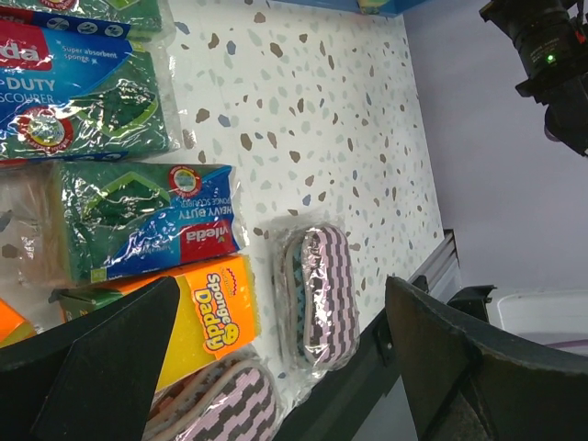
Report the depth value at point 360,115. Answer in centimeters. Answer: Point 360,115 sits about 56.0 cm away.
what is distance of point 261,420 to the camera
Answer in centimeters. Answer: It's about 30.9 cm away.
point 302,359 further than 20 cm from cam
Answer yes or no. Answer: Yes
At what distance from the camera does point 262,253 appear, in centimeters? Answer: About 39.3 cm.
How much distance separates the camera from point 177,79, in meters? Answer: I'd estimate 0.326 m.
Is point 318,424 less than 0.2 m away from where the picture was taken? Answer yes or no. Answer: No
